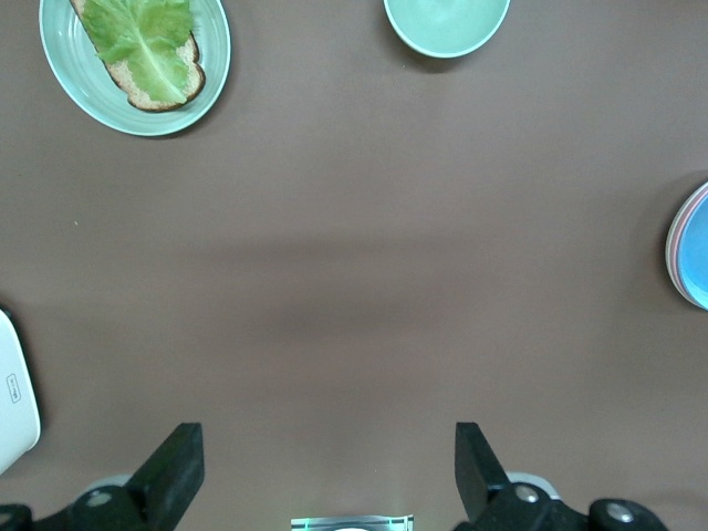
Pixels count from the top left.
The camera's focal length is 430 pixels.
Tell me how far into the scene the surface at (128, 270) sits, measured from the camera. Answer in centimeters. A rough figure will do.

55 cm

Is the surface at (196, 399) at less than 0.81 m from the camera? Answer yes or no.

Yes

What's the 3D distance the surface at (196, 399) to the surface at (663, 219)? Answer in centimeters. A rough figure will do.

68 cm

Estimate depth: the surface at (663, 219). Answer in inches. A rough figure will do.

22 in

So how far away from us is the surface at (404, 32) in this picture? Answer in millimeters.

464 mm

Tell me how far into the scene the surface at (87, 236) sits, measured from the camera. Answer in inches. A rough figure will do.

21 in

